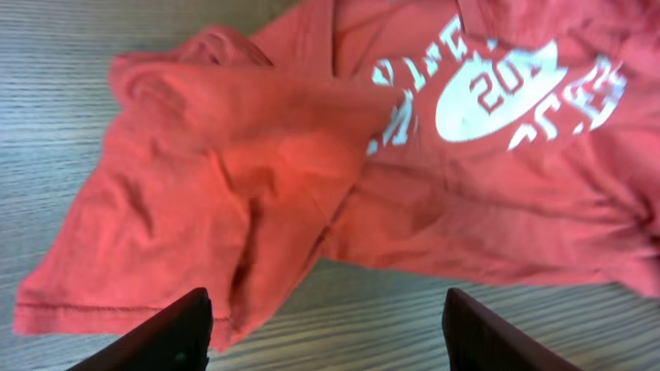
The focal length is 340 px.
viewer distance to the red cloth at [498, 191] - 26.5 cm
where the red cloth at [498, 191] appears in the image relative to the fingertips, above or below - above
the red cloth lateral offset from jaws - 13.4 cm right
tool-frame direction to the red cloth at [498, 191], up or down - down
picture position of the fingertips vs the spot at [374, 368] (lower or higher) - higher
